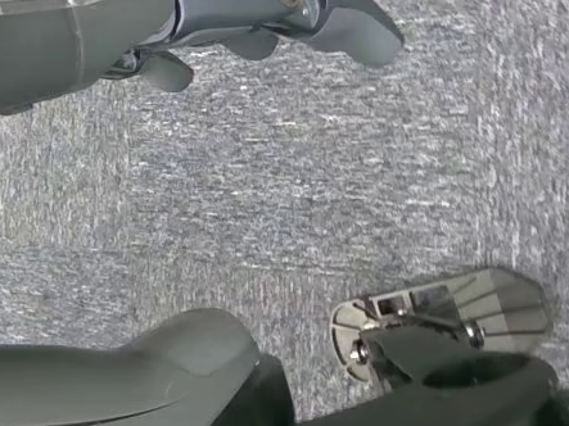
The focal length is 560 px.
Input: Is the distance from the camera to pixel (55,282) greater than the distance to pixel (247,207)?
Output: Yep
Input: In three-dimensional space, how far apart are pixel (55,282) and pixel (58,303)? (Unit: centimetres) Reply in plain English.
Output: Between pixel (55,282) and pixel (58,303), the distance is 2.2 centimeters.
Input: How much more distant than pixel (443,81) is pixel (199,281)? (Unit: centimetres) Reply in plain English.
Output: The range offset of pixel (199,281) beyond pixel (443,81) is 8.4 centimeters.
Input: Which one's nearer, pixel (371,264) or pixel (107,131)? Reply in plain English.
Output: Comparing pixel (371,264) with pixel (107,131), the nearer to the camera is pixel (371,264).
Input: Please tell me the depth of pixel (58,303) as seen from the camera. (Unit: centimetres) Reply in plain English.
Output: From where the picture was taken, pixel (58,303) is about 59.3 centimeters away.
